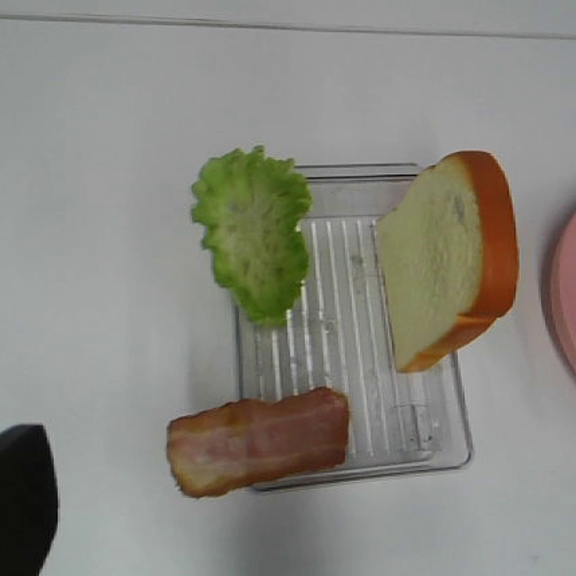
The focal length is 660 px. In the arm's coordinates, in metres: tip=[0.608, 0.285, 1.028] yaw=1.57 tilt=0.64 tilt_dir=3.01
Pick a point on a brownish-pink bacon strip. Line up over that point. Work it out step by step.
Brownish-pink bacon strip: pixel (247, 442)
Going straight down, the gripper lands at: (263, 474)
Error right in the picture ≈ -0.010 m
Error up in the picture ≈ 0.017 m
Picture right, in the arm's axes = (cos(yaw), sin(yaw)) = (cos(1.57), sin(1.57)) = (0.001, 1.000)
Picture up, in the arm's axes = (-sin(yaw), cos(yaw)) = (-1.000, 0.001)
Move = error right × picture right + error up × picture up = -0.010 × (0.001, 1.000) + 0.017 × (-1.000, 0.001) = (-0.017, -0.010) m
New position = tip + move = (0.608, 0.285) + (-0.017, -0.010) = (0.591, 0.275) m
Length of the move = √((-0.017)² + (-0.010)²) = 0.01972 m
Already lined up (within 0.02 m)? 0.01972 < 0.02, so yes
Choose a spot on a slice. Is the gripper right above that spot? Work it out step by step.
Slice: pixel (447, 245)
Going straight down, the gripper lands at: (263, 474)
Error right in the picture ≈ 0.094 m
Error up in the picture ≈ 0.121 m
Picture right, in the arm's axes = (cos(yaw), sin(yaw)) = (cos(1.57), sin(1.57)) = (0.001, 1.000)
Picture up, in the arm's axes = (-sin(yaw), cos(yaw)) = (-1.000, 0.001)
Move = error right × picture right + error up × picture up = 0.094 × (0.001, 1.000) + 0.121 × (-1.000, 0.001) = (-0.121, 0.094) m
New position = tip + move = (0.608, 0.285) + (-0.121, 0.094) = (0.487, 0.379) m
Length of the move = √((-0.121)² + 0.094²) = 0.153 m
Lined up (within 0.02 m)? 0.153 ≥ 0.02, so no
